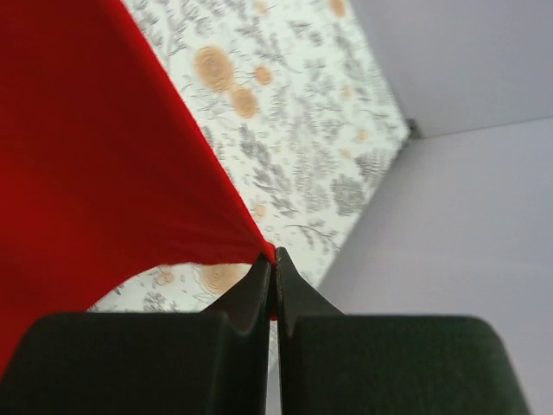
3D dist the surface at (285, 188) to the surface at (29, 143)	9.4 in
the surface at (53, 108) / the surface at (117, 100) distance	1.1 in
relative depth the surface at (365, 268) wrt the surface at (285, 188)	2.1 in
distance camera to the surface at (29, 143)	5.9 in
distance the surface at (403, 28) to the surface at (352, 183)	8.6 in
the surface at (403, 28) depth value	17.5 in
